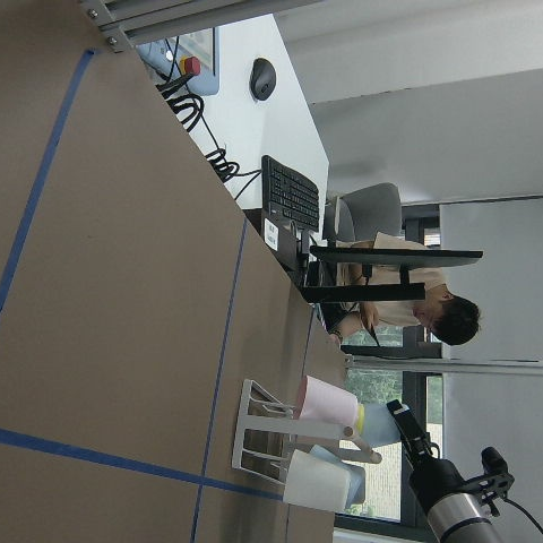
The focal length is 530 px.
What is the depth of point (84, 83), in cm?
48.6
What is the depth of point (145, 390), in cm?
56.8
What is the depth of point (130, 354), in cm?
54.4
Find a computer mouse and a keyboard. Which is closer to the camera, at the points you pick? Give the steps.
Computer mouse: pixel (264, 72), depth: about 115.8 cm
Keyboard: pixel (289, 191), depth: about 132.0 cm
Comparison: 115.8 < 132.0
Closer to the camera: computer mouse
